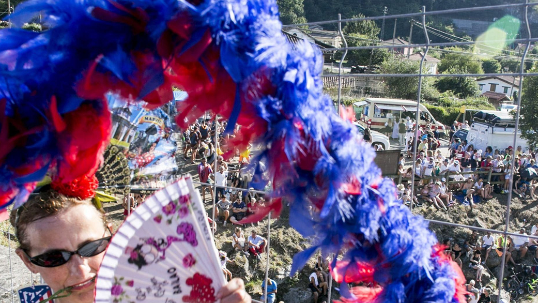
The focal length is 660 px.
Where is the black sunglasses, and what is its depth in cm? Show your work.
Pixel: (66, 255)
Endpoints: (32, 263), (110, 242)
Span in the image = √((110 − 32)² + (263 − 242)²) = 81 px
Physical span ≈ 13.6 cm
Depth = focal length × physical span / span in the image = 660 × 13.6 / 81 = 110.8 cm
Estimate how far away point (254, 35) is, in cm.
73.1
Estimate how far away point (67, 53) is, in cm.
70.5
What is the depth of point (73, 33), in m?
0.699
